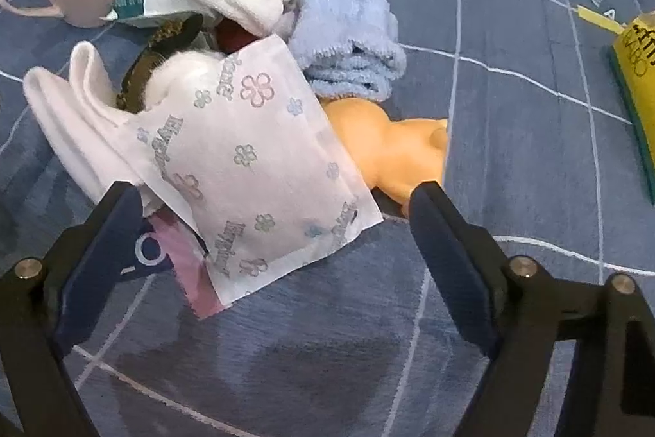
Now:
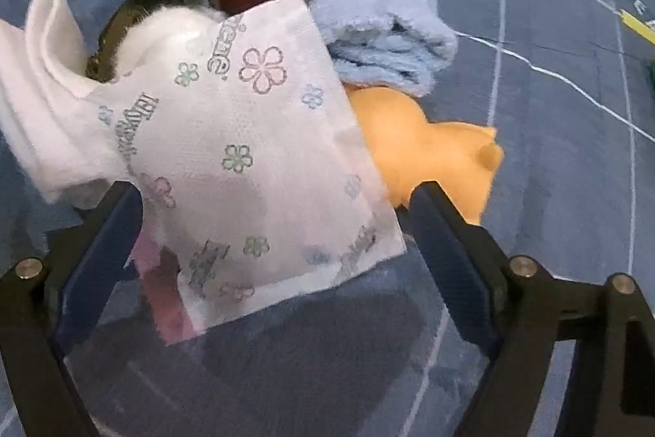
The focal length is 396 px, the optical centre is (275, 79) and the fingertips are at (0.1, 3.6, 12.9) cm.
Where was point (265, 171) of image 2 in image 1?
[266, 164]
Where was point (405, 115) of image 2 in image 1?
[370, 116]
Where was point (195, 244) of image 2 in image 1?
[218, 226]
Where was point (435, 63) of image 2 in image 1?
[390, 74]
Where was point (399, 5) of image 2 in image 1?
[360, 32]
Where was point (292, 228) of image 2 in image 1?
[291, 206]
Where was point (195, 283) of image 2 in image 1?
[220, 261]
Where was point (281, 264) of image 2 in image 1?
[286, 238]
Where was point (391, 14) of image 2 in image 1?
[350, 40]
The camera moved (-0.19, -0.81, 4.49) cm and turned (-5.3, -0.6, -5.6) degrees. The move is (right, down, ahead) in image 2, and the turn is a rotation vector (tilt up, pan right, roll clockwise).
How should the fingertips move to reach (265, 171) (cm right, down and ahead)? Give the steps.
Match in image 1: (266, 164)
Lens distortion: small
With the camera's turn undone = (266, 164) rotated by (5.3, 0.6, 5.6) degrees = (264, 125)
Parallax in y = 125 - 171 = -46 px
Pixels from centre = 125 - 79 = 46 px
Depth = (focal length * move down - pixels from centre * move ahead) / parallax = (396 * (-0.81) - 46 * 4.49) / (-46) = (-320.76 - 206.54) / (-46) = -527.3 / (-46) = 11.5 cm
Right of the camera = (x - centre x) * depth / focal length = (265 - 275) * 11.5 / 396 = -0.3 cm
Down from the camera = (y - centre y) * depth / focal length = (171 - 79) * 11.5 / 396 = 2.7 cm
From the fingertips = (right, down, depth) - fingertips = (-0.3, 2.7, 11.5) - (0.1, 3.6, 12.9) = (-0.4, -0.9, -1.4) cm
Is that point where the fingertips would close? maybe
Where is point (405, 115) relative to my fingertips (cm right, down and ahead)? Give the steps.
Match in image 1: (370, 116)
Lens distortion: too large to triangulate
Depth: about 13.8 cm
Right of the camera: about 4.7 cm
Down from the camera: about 1.3 cm
From the fingertips = (right, down, depth) - fingertips = (4.7, 1.3, 13.8) - (0.1, 3.6, 12.9) = (4.6, -2.3, 0.9) cm
Is that point where the fingertips would close? no
